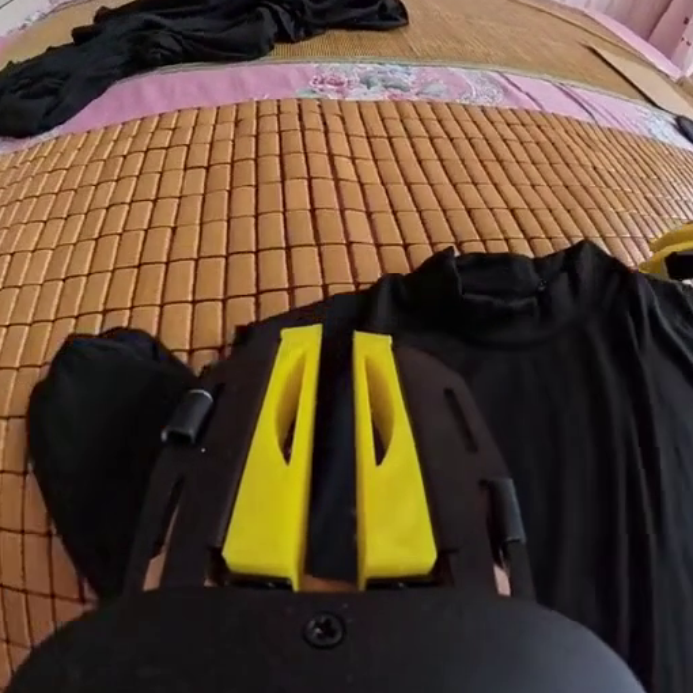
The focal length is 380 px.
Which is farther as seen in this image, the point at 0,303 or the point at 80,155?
the point at 80,155

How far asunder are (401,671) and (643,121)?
3.940 feet

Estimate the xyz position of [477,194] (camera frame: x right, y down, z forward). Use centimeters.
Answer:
(17.9, -20.4, 47.7)

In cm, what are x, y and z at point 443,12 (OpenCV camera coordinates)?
(31.1, -103.9, 89.2)

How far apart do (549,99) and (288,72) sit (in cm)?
56.4

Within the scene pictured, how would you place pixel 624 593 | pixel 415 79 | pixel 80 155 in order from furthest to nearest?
1. pixel 415 79
2. pixel 80 155
3. pixel 624 593

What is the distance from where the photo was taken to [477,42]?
788 millimetres

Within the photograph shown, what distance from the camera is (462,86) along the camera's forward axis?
64.2 cm

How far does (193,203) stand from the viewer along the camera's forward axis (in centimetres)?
43.0

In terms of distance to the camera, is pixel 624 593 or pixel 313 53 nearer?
pixel 624 593

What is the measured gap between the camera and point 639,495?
27.6cm

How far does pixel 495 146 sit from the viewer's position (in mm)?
541

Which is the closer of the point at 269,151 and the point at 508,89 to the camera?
the point at 269,151

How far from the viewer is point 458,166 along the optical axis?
0.505m

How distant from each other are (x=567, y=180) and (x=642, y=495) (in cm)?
48.2

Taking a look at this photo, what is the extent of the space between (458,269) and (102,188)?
473 millimetres

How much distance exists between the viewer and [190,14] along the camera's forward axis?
24.04 inches

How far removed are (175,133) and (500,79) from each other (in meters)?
0.690

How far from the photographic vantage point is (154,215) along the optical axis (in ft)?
1.359

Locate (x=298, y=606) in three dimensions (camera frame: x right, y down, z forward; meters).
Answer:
(-0.007, 0.040, 0.051)

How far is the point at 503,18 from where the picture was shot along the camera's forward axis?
3.100 feet

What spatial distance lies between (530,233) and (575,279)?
0.361 feet

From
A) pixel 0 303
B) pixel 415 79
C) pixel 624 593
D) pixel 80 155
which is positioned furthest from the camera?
pixel 415 79
